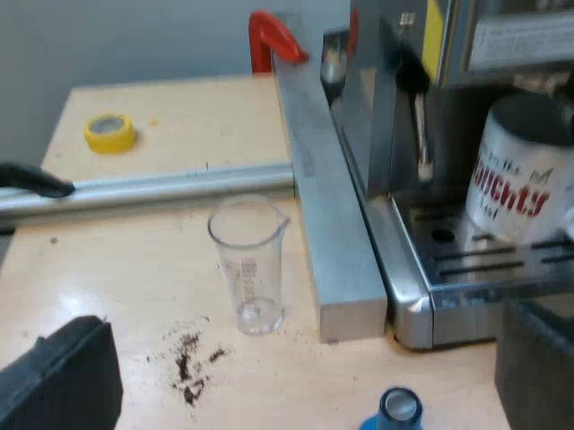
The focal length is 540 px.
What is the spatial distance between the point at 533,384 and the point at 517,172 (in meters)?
0.316

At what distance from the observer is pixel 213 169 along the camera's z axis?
567 mm

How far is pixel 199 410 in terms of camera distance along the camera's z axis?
0.402 metres

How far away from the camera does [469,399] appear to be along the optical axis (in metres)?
0.401

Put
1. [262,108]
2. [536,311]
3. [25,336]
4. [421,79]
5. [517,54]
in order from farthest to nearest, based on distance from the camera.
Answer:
[262,108], [25,336], [421,79], [517,54], [536,311]

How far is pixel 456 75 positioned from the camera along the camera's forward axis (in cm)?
28.8

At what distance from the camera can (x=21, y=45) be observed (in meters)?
0.839

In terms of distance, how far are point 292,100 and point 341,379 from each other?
33.6cm

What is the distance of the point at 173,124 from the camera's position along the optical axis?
0.679 meters

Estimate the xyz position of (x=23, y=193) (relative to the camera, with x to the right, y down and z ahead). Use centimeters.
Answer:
(-27.9, -3.7, 56.7)

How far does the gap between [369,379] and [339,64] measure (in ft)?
1.253

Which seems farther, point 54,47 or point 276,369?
point 54,47

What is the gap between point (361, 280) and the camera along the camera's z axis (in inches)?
16.60

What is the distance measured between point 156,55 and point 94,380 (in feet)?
2.743

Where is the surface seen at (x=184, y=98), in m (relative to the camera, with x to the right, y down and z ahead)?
(-0.146, -0.172, 0.724)

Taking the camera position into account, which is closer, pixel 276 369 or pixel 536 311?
pixel 536 311

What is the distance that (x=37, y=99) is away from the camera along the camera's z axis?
89.7 centimetres

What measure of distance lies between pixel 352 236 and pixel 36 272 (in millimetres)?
297

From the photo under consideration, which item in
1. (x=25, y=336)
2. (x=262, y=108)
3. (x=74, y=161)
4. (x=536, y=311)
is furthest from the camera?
(x=262, y=108)

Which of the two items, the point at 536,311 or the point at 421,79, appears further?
the point at 421,79

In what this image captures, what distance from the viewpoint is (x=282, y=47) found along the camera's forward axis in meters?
0.704

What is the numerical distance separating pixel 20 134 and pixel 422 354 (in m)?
0.802

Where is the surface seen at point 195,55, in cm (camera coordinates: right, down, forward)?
(-15.7, -27.6, 87.3)
